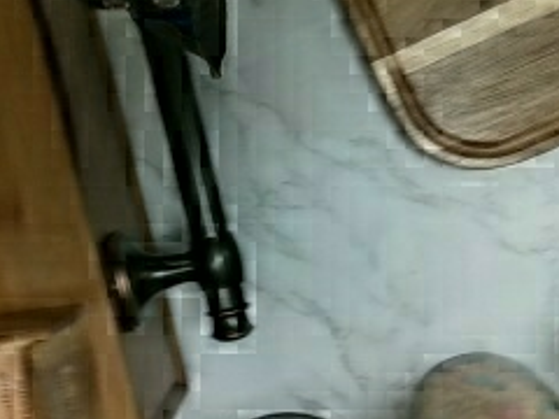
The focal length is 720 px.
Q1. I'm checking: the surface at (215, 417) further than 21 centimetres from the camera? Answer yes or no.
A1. yes

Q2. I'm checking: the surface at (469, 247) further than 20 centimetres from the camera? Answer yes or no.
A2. yes

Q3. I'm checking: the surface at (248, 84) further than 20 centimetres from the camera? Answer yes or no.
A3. yes

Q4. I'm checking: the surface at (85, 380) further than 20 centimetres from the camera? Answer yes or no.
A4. yes

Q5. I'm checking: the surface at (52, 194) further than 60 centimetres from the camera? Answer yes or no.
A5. no

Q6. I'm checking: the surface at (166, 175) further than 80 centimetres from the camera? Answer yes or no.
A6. no

